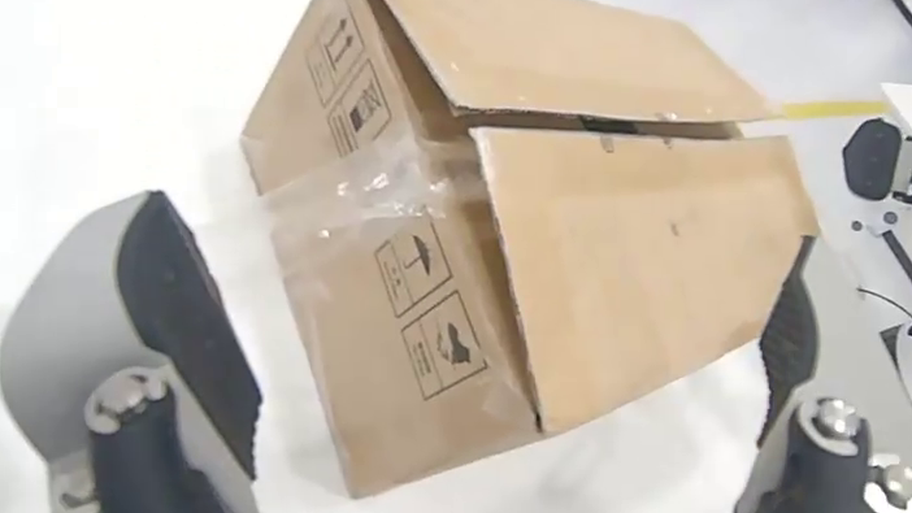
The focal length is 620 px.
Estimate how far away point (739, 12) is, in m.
3.260
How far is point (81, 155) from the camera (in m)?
0.337
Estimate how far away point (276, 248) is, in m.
0.367
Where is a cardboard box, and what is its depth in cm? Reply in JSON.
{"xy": [528, 218], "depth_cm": 24.8}
